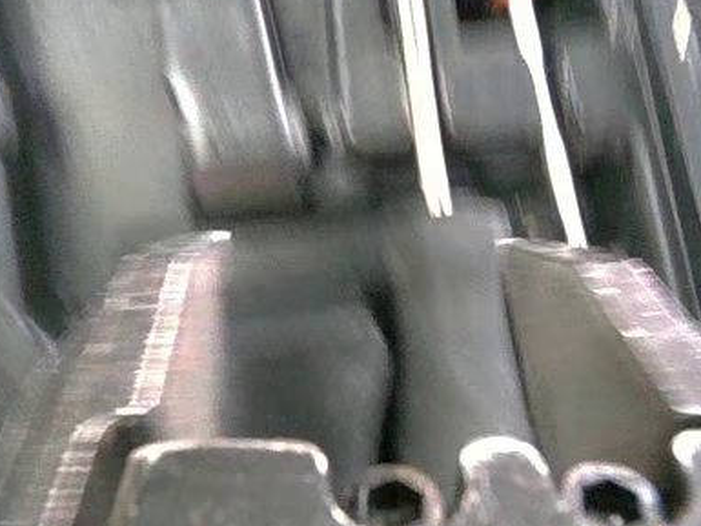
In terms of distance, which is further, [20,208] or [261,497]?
[20,208]

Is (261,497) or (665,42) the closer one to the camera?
(261,497)

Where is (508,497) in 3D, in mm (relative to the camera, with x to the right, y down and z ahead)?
(15, 22, 70)

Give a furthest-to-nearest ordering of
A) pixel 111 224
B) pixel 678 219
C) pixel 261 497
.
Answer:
pixel 111 224 → pixel 678 219 → pixel 261 497

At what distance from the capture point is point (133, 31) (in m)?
0.139

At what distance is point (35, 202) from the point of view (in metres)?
0.142

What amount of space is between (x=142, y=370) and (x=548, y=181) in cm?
8.9

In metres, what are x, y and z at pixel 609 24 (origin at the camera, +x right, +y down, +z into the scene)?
(0.049, -0.045, 0.136)

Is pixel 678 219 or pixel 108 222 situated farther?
pixel 108 222

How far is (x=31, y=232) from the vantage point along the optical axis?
14.7cm

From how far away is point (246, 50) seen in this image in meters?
0.132

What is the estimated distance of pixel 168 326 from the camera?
78mm

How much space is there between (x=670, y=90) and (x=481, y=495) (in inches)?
3.69

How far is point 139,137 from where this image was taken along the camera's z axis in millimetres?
138

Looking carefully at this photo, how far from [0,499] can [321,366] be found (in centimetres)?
7.4

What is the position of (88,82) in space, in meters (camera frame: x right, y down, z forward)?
(-0.051, -0.035, 0.136)

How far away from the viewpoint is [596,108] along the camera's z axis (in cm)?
13.3

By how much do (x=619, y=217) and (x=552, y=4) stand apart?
0.045m

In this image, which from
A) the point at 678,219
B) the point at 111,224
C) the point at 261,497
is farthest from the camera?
the point at 111,224

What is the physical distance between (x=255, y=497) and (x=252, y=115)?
0.084 m

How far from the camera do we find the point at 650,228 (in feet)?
0.413

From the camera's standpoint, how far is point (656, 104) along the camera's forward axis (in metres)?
0.131

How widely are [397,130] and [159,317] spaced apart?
65 mm
